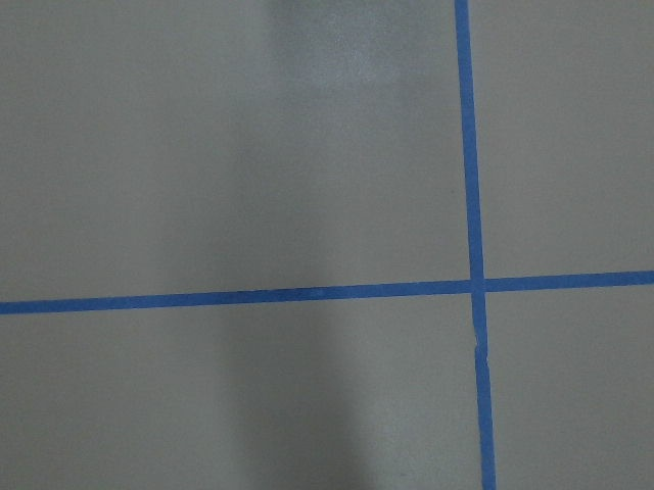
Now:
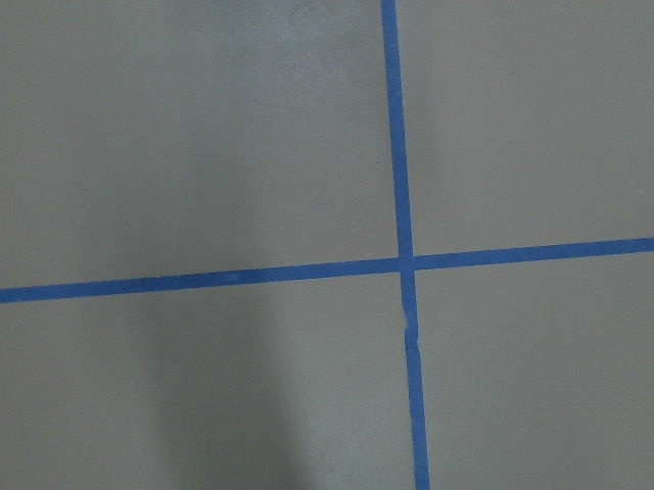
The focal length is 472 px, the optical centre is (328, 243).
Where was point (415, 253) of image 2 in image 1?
[486, 276]
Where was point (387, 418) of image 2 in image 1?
[457, 429]
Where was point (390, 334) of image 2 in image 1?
[461, 350]
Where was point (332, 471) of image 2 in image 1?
[404, 476]
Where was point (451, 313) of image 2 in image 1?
[519, 333]
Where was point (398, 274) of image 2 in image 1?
[469, 295]
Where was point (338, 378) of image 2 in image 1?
[411, 389]
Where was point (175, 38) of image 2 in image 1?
[272, 80]
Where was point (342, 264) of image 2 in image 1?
[417, 284]
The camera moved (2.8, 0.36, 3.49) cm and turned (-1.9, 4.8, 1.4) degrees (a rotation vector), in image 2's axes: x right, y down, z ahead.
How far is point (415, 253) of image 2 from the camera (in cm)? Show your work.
In image 1: (486, 276)
Lens distortion: small
With the camera's turn undone = (486, 276) rotated by (1.9, -4.8, -1.4) degrees = (443, 256)
Shift in x = 443 - 415 = 28 px
Pixels from centre = 443 - 328 = 115 px
Depth = (focal length · move right - pixels from centre · move ahead) / shift = (472 · 2.8 - 115 · 3.49) / 28 = (1321.6 - 401.35) / 28 = 920.25 / 28 = 32.9 cm
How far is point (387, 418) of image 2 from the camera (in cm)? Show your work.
In image 1: (457, 429)
Lens distortion: small
With the camera's turn undone = (457, 429) rotated by (1.9, -4.8, -1.4) degrees = (418, 405)
Shift in x = 418 - 387 = 31 px
Pixels from centre = 418 - 328 = 90 px
Depth = (focal length · move right - pixels from centre · move ahead) / shift = (472 · 2.8 - 90 · 3.49) / 31 = (1321.6 - 314.1) / 31 = 1007.5 / 31 = 32.5 cm
